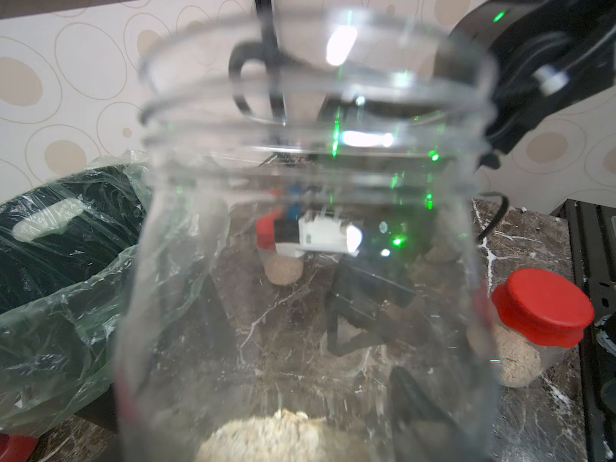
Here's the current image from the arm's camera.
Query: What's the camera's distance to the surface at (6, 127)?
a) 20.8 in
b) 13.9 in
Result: b
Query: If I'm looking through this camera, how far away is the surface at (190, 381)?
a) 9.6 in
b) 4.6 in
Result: a
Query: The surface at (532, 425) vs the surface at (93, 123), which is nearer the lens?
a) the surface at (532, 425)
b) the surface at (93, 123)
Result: a
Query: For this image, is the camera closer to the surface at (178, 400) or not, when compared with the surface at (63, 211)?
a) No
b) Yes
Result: b
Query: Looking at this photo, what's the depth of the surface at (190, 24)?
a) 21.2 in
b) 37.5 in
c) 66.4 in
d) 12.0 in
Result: a
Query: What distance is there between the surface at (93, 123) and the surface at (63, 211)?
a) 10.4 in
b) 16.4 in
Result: a
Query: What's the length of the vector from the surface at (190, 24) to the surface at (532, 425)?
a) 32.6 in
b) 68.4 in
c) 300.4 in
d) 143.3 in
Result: a
